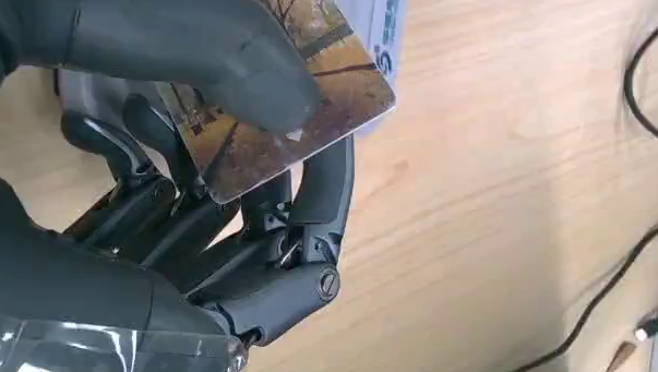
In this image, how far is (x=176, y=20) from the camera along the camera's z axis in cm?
7.6

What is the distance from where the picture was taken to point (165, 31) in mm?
76

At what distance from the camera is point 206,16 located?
2.99 inches

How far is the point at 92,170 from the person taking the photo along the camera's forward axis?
172 mm

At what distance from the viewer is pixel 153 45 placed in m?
0.076

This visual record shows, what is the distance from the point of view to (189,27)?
0.076 meters

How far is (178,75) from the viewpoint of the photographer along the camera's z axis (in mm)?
79

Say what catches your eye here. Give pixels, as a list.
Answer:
- card (344, 87)
